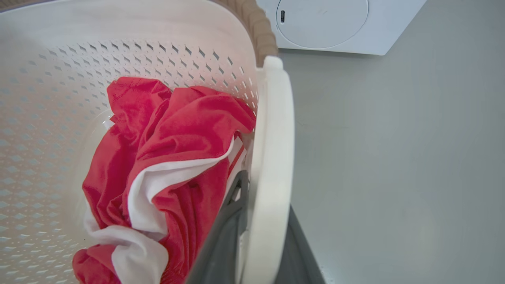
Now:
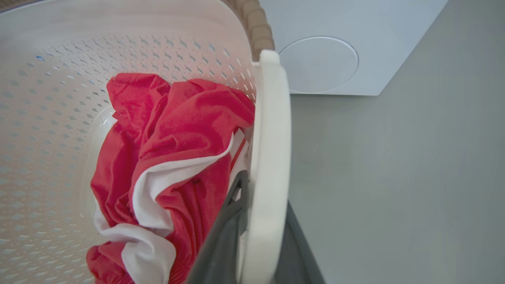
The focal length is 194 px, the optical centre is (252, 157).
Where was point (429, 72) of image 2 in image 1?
[426, 41]
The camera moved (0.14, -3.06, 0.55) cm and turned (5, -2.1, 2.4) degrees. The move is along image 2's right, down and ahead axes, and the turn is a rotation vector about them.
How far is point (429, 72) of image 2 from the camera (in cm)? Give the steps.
Match in image 1: (426, 41)
Lens distortion: too large to triangulate
Depth ~ 25.1 cm
